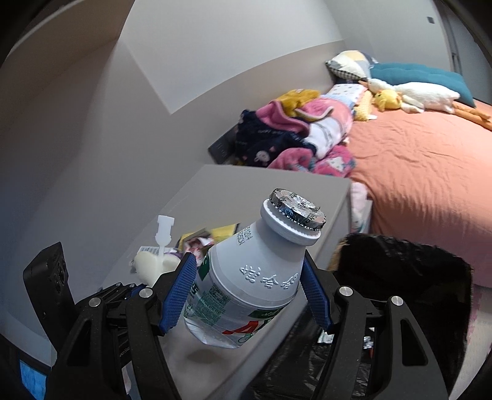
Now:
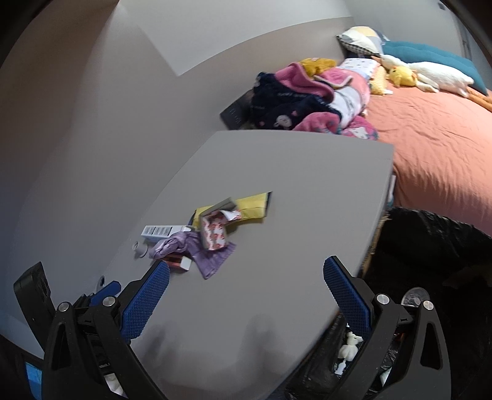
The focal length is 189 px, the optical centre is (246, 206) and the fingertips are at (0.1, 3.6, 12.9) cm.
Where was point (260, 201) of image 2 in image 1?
[230, 230]
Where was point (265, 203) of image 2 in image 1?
[233, 232]
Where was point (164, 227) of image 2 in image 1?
[156, 248]
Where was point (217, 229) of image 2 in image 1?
[196, 252]
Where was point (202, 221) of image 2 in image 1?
[184, 245]
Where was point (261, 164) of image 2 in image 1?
[235, 199]
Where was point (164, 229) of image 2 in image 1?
[156, 249]
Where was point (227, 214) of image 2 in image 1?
[203, 240]
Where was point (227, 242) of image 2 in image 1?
[203, 262]
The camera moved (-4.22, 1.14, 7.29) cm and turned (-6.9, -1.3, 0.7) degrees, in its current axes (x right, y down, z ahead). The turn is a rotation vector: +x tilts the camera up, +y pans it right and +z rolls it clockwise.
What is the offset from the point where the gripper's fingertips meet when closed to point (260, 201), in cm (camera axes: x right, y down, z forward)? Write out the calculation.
Same point in image 1: (230, 230)
Lens distortion: small
Corrected for the turn = (230, 230) rotated by (6.9, 1.3, -0.7) degrees = (235, 207)
Disparity in x = 235 - 260 = -25 px
Pixels from centre = 235 - 246 = -11 px
Depth = (focal length * move right - pixels from centre * move ahead) / disparity = (189 * (-4.22) - (-11) * 7.29) / (-25) = (-797.58 - (-80.19)) / (-25) = -717.39 / (-25) = 28.7 cm
Right of the camera ≈ 2.2 cm
Down from the camera ≈ -0.9 cm
Offset = (right, down, depth) - fingertips = (2.2, -0.9, 28.7) - (0.1, 3.6, 12.9) = (2.1, -4.5, 15.8) cm
Would closing now pinch that exact spot? no
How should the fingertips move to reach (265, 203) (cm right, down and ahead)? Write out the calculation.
Same point in image 1: (233, 232)
Lens distortion: small
Corrected for the turn = (233, 232) rotated by (6.9, 1.3, -0.7) degrees = (238, 209)
Disparity in x = 238 - 265 = -27 px
Pixels from centre = 238 - 246 = -8 px
Depth = (focal length * move right - pixels from centre * move ahead) / disparity = (189 * (-4.22) - (-8) * 7.29) / (-27) = (-797.58 - (-58.32)) / (-27) = -739.26 / (-27) = 27.4 cm
Right of the camera = (x - centre x) * depth / focal length = (265 - 246) * 27.4 / 189 = 2.8 cm
Down from the camera = (y - centre y) * depth / focal length = (203 - 206) * 27.4 / 189 = -0.4 cm
Offset = (right, down, depth) - fingertips = (2.8, -0.4, 27.4) - (0.1, 3.6, 12.9) = (2.7, -4.0, 14.5) cm
Would closing now pinch that exact spot? no
